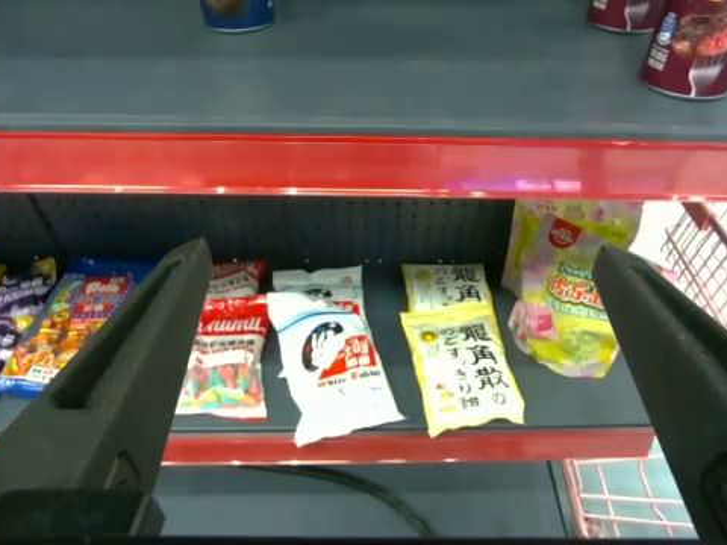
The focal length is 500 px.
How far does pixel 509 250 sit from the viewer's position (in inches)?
25.13

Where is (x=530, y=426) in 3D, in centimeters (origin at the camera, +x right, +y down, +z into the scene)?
(18.4, 16.9, 54.3)

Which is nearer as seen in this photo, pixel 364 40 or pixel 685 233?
pixel 364 40

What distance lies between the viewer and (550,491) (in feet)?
2.633

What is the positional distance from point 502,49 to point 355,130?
0.572 feet

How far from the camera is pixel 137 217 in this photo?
0.663 m

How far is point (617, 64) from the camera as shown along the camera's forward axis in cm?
36.5

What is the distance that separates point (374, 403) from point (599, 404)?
25.6 cm

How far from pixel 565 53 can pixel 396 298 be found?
36.3 cm

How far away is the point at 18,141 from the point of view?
29.6 centimetres

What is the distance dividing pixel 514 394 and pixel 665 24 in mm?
375

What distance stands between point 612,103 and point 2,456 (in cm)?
34.8

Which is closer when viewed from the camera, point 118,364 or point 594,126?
point 118,364

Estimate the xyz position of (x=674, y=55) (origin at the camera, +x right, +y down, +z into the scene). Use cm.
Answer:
(19.8, -13.8, 31.9)

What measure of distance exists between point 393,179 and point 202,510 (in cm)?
70.3

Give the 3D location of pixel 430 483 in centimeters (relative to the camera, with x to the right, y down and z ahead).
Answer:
(11.1, 34.6, 80.9)

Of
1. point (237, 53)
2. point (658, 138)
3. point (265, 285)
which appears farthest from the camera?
point (265, 285)

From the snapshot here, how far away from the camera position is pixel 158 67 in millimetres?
365

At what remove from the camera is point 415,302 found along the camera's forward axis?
0.641 meters

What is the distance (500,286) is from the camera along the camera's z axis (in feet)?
2.238

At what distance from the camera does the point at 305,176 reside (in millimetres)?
298

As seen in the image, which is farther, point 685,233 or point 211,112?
point 685,233

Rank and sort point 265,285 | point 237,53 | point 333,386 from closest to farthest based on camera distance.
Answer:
point 237,53, point 333,386, point 265,285
